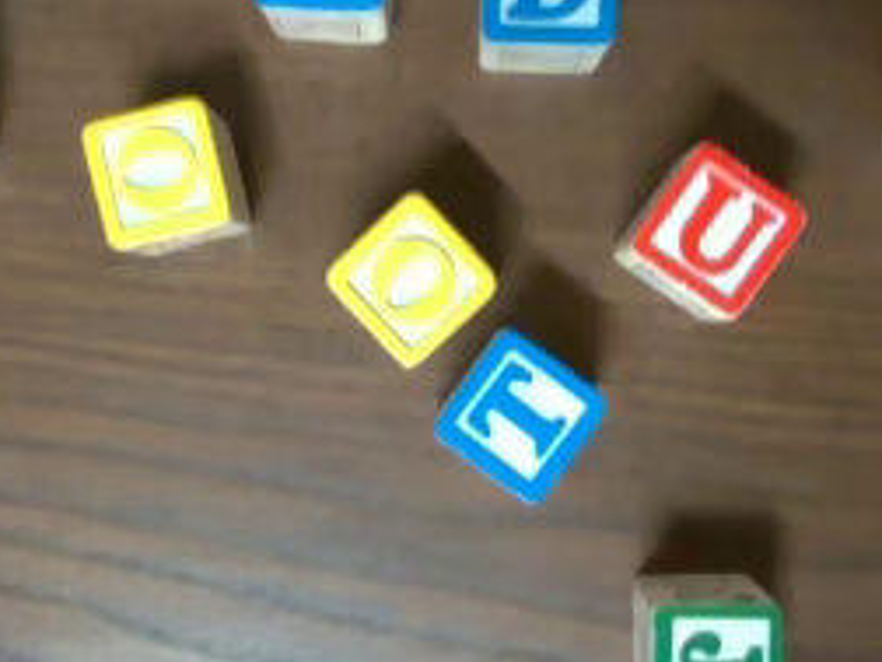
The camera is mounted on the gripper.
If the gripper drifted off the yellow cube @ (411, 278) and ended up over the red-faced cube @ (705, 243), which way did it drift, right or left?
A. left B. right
B. right
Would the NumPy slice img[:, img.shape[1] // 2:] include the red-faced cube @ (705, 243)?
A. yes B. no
A. yes
